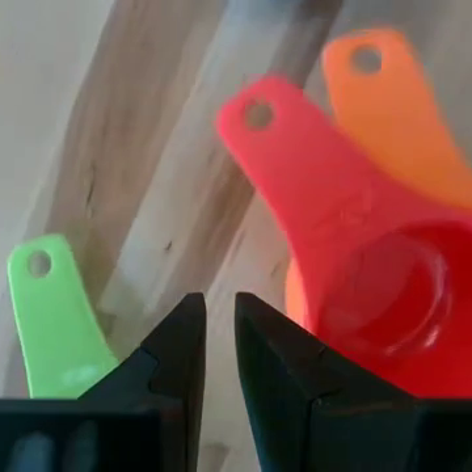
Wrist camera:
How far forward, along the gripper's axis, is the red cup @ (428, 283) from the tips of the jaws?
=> 2.4 in.
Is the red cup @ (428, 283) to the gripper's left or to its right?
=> Right.
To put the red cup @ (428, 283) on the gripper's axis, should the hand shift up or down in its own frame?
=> Down.
